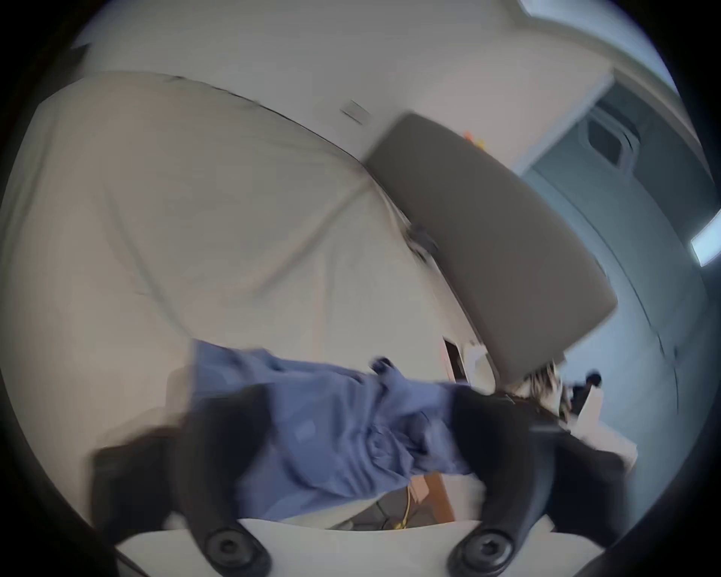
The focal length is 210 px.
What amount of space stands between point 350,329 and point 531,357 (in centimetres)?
62.4

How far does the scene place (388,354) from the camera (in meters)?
0.335

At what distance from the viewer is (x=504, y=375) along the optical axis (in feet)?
1.898

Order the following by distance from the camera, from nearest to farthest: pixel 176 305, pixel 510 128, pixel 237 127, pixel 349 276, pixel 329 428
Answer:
pixel 329 428 < pixel 176 305 < pixel 349 276 < pixel 237 127 < pixel 510 128

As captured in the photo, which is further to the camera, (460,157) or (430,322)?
(460,157)

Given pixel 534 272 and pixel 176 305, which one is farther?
pixel 534 272

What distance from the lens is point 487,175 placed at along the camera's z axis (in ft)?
2.262

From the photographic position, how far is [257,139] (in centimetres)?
51.2

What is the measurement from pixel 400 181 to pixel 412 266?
64.2 cm

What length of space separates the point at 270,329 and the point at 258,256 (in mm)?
111

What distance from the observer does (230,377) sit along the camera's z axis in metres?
0.132

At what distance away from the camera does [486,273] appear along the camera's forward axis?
685 millimetres

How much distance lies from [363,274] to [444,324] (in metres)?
0.284

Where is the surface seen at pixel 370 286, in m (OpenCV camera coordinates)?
(0.020, -0.006, 0.422)

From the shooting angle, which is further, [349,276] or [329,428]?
[349,276]

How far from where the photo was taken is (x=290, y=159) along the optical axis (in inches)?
22.19

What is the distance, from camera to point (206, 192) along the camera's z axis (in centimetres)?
26.7

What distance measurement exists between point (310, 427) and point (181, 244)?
248 mm

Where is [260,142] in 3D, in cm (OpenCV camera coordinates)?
(-31.0, -45.4, 51.1)

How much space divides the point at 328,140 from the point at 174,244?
1319 mm

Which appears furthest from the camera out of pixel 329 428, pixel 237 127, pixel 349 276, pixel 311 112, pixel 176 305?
pixel 311 112

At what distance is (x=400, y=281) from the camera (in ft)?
1.719

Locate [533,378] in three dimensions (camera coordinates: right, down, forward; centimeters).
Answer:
(59.8, 30.9, 53.8)
